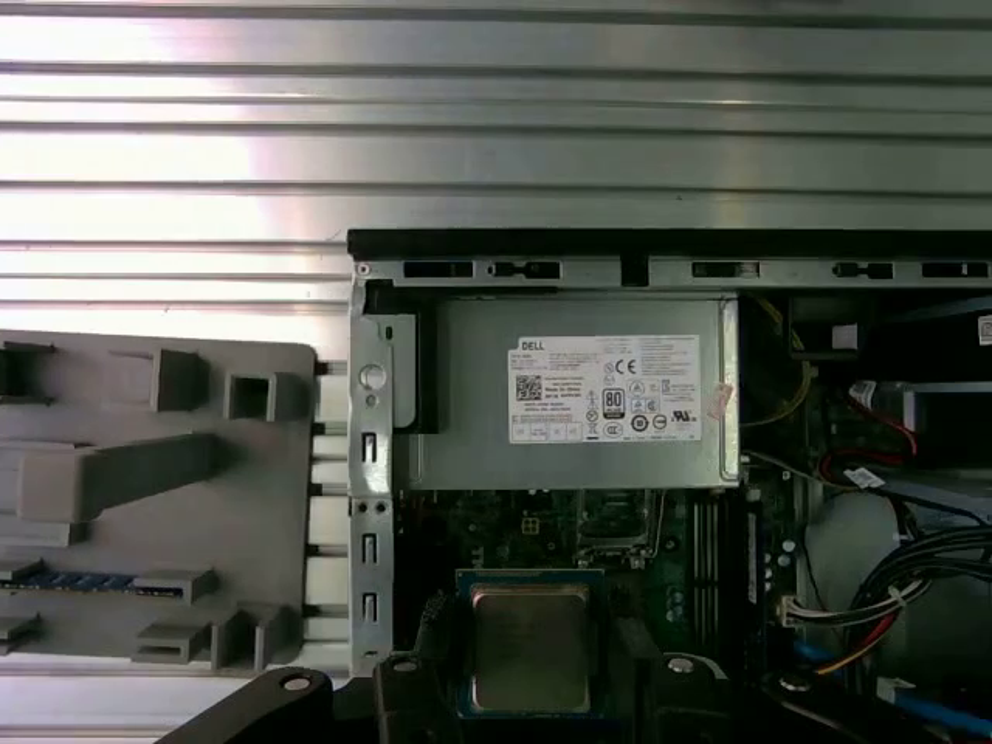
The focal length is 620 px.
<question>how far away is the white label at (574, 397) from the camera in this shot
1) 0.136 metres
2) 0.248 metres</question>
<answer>2) 0.248 metres</answer>
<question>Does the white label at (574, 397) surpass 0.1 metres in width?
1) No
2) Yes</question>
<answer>1) No</answer>
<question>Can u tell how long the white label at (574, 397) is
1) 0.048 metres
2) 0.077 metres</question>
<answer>2) 0.077 metres</answer>
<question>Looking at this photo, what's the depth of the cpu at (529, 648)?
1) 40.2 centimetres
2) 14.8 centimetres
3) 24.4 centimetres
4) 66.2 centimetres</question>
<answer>2) 14.8 centimetres</answer>
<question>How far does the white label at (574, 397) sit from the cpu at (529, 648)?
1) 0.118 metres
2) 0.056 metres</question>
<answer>1) 0.118 metres</answer>
